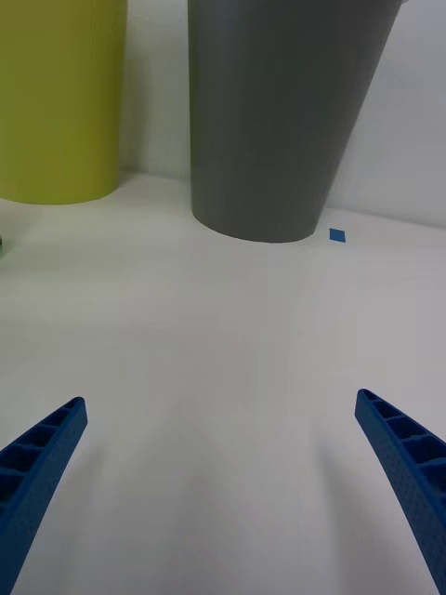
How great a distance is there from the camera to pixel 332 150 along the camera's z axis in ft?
1.182

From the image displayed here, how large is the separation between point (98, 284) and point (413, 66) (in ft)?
1.443

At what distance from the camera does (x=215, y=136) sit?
1.174ft

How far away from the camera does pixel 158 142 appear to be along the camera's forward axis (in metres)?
0.532

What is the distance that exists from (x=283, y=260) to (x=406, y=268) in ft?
0.461

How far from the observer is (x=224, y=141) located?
0.354 metres

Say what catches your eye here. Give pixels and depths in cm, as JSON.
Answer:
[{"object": "gray bin", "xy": [280, 112], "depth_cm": 32.4}, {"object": "light green bin", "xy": [57, 103], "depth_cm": 36.3}]

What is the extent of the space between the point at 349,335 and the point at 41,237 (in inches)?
11.59

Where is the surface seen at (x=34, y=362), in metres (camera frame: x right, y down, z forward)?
(-0.113, 0.038, 0.218)

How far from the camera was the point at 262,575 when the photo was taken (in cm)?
14.2

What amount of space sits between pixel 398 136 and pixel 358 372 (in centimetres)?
36.9

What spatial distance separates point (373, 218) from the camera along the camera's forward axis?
0.519 m

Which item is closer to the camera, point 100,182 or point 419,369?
point 419,369

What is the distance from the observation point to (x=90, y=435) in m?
0.183

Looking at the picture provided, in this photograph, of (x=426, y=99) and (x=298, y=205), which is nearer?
(x=298, y=205)

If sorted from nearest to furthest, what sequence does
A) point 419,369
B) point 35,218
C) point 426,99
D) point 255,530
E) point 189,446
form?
point 255,530 < point 189,446 < point 419,369 < point 35,218 < point 426,99

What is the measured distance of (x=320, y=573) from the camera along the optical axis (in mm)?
145

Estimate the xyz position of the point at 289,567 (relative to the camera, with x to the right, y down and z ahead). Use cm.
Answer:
(2.7, 10.8, 14.5)
